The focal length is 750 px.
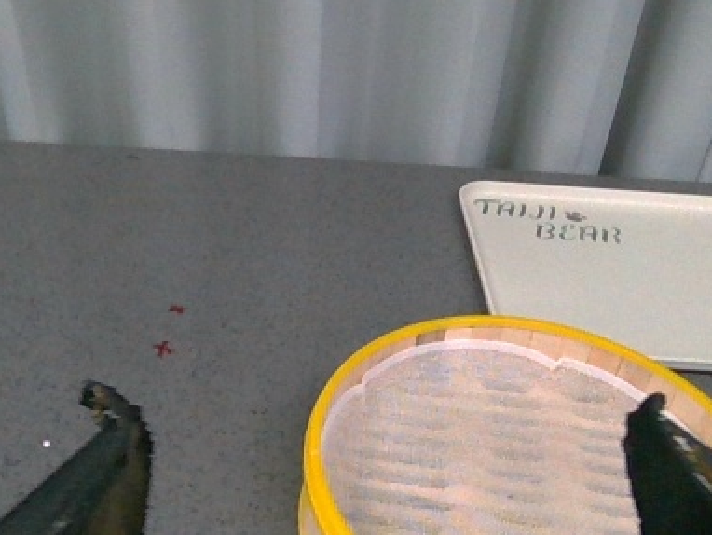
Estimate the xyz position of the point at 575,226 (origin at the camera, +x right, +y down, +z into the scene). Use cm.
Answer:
(20.2, -3.8, 70.3)

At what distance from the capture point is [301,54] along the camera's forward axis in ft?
2.390

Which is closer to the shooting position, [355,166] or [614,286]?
[614,286]

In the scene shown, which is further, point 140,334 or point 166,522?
point 140,334

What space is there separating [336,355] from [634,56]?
47.3cm

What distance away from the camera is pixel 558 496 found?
38.1 cm

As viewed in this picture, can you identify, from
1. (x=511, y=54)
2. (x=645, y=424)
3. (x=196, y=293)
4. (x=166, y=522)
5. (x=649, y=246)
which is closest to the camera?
(x=645, y=424)

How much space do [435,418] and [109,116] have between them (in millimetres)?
536

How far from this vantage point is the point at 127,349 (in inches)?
19.39

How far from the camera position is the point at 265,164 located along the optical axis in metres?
0.786

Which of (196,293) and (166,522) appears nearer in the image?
(166,522)

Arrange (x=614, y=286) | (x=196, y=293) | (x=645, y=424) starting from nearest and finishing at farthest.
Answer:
1. (x=645, y=424)
2. (x=196, y=293)
3. (x=614, y=286)

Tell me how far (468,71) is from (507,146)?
0.109 m

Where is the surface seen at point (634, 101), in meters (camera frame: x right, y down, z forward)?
(0.285, -0.170, 0.780)

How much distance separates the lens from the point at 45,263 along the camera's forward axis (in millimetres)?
580

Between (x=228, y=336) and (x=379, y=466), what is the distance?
0.170 m

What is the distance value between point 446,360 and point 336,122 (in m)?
0.402

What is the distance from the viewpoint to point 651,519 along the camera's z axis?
94mm

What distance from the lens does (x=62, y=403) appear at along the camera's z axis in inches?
17.42

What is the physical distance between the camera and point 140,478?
3.56 inches

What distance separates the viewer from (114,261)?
1.936 feet

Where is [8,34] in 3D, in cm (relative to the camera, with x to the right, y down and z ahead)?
(-33.8, -22.7, 70.5)

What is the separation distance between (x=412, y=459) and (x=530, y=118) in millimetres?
485
